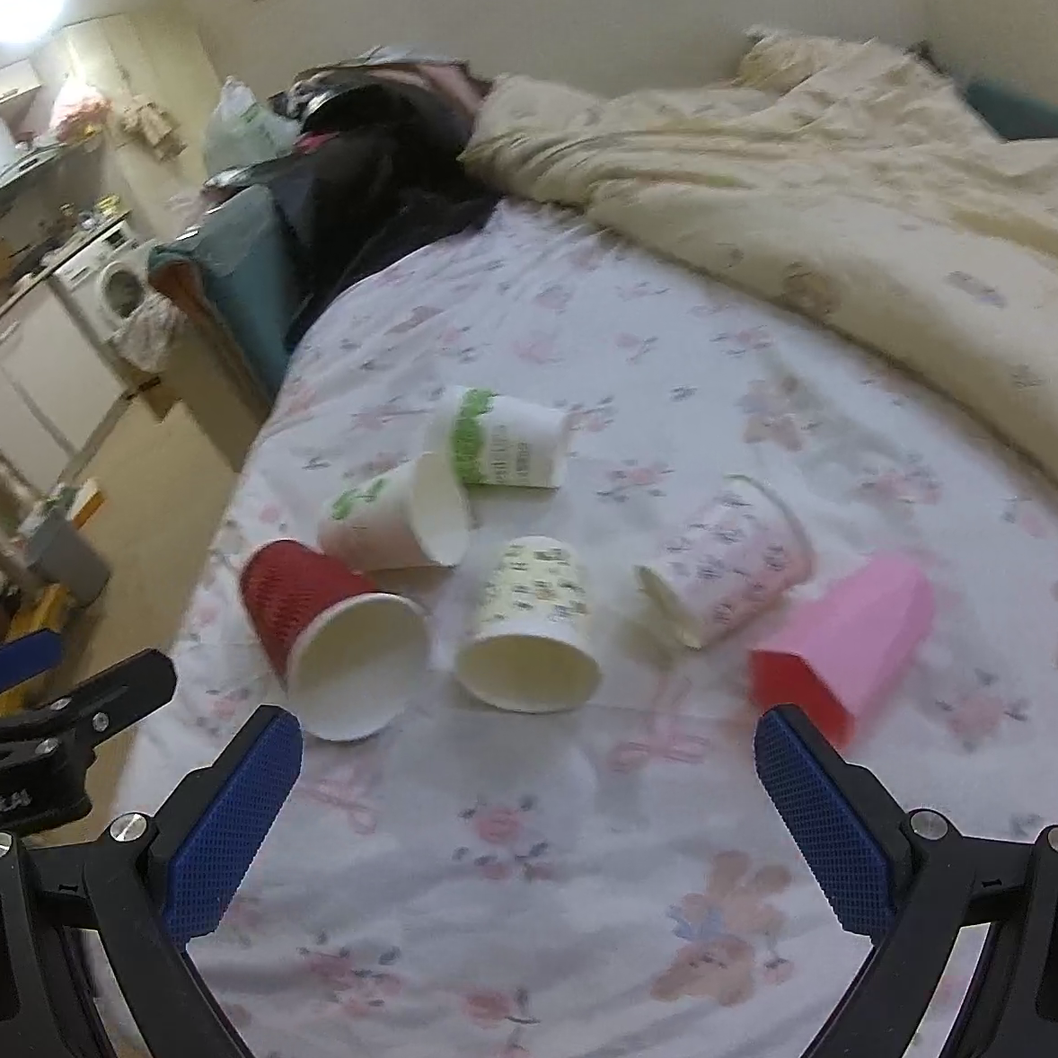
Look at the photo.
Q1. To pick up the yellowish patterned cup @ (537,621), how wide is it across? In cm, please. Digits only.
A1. 5.5

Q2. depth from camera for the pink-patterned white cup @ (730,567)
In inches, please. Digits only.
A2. 9.6

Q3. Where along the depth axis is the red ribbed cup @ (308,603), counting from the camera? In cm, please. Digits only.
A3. 25.7

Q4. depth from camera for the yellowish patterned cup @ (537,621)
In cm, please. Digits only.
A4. 24.1

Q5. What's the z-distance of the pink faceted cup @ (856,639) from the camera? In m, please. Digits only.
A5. 0.203

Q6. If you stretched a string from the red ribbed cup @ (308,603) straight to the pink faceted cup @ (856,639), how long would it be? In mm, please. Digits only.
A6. 253

